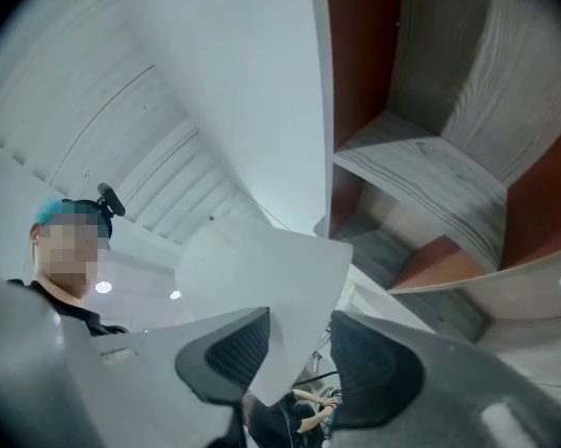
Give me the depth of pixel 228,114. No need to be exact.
629 millimeters

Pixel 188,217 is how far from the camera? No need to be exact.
1884 millimeters

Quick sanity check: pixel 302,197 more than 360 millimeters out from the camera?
yes

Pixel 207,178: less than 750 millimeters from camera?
no

